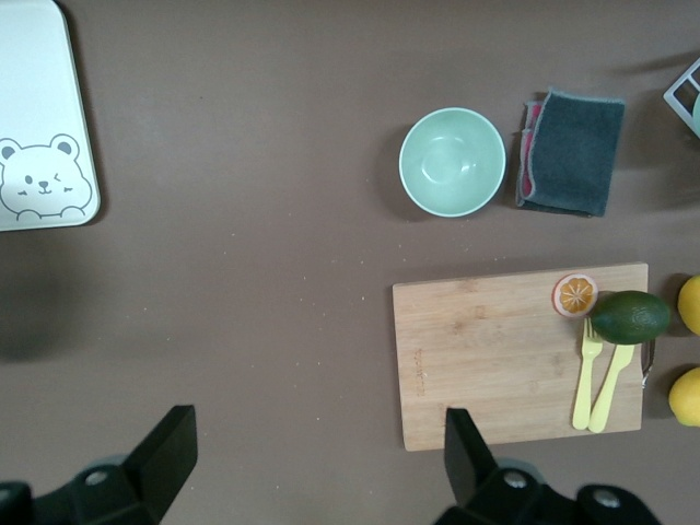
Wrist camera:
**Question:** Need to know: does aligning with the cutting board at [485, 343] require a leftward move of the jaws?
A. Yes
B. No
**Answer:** B.

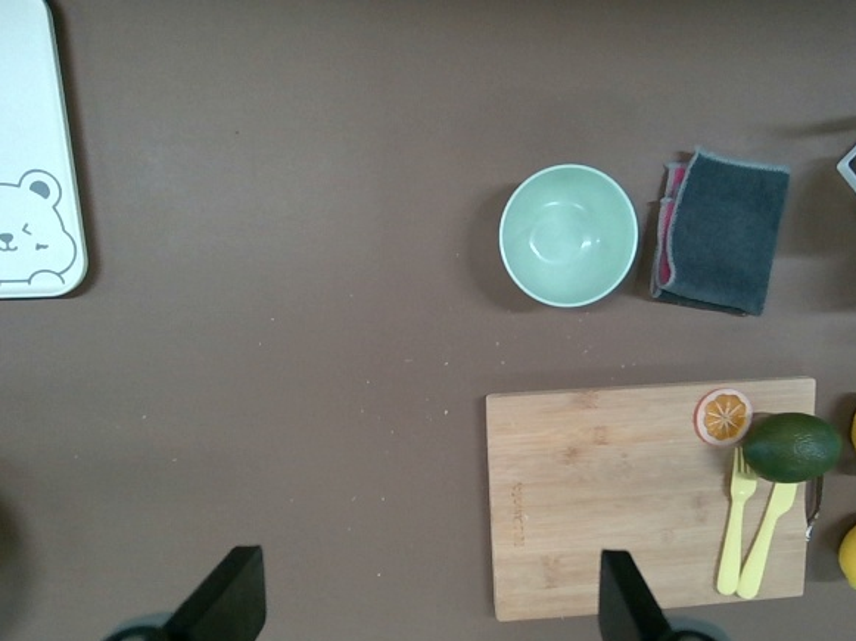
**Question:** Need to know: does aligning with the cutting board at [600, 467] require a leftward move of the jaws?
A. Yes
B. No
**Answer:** B.

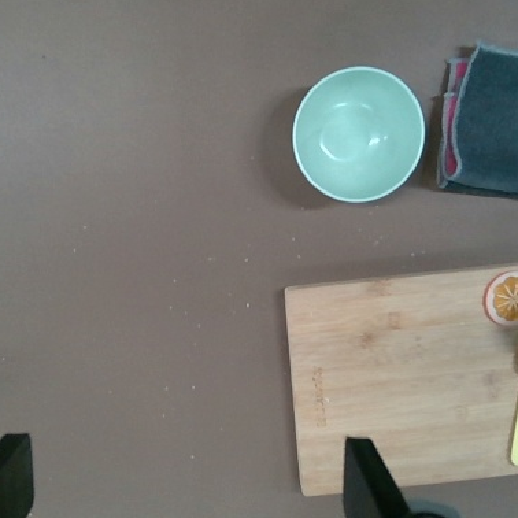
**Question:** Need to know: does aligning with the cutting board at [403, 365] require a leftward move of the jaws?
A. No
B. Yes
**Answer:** A.

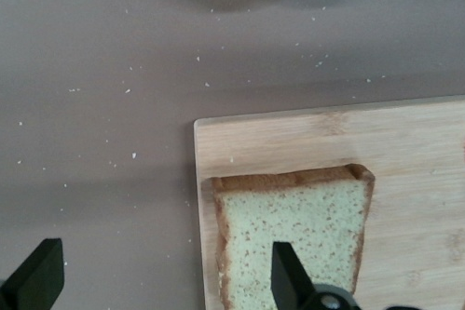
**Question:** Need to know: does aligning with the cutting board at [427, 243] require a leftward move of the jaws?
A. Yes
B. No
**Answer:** B.

